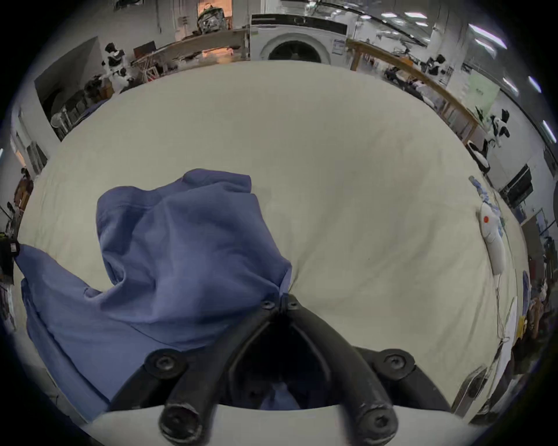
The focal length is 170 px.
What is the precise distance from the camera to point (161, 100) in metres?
0.193

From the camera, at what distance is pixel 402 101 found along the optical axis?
0.246 m
